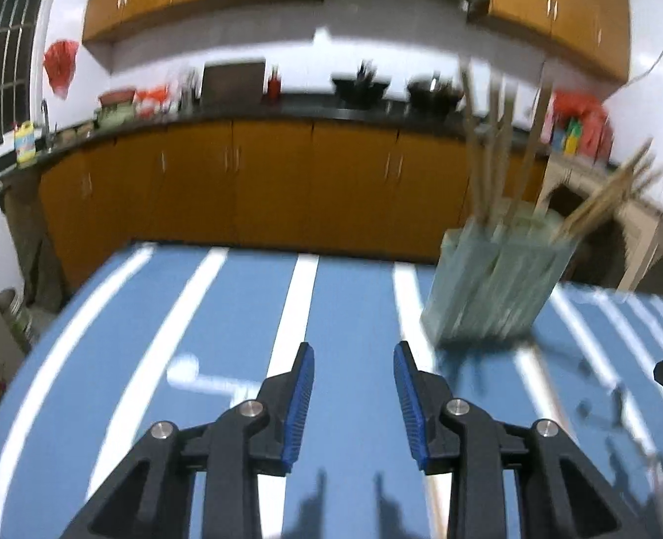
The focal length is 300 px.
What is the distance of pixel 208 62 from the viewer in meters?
1.54

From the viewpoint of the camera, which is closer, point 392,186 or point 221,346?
point 221,346

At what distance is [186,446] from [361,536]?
0.16 metres

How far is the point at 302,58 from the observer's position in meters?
1.53

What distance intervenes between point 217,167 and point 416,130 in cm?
96.5

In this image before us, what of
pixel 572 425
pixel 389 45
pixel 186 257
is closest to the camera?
pixel 572 425

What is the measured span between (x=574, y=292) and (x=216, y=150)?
1.49 meters

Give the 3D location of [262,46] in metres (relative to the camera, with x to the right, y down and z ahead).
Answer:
(-0.464, -1.396, 1.487)

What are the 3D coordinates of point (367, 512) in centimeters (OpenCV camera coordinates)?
(2.2, 16.9, 16.0)

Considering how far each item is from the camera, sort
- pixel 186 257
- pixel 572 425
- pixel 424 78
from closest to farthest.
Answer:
pixel 572 425, pixel 186 257, pixel 424 78

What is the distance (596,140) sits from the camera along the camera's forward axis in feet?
3.97

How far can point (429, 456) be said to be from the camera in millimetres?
61

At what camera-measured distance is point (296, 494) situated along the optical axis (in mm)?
171

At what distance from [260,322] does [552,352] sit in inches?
13.94

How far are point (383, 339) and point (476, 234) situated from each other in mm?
151

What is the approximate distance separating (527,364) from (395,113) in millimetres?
1352

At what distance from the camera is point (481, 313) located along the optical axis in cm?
26.6

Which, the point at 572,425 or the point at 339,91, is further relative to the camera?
the point at 339,91

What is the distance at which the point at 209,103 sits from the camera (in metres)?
1.62

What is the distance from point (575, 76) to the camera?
1295 mm

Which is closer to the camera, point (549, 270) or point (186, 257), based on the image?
point (549, 270)

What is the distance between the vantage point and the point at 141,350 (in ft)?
0.88

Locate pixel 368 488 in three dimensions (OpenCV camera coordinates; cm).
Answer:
(2.4, 15.9, 17.7)
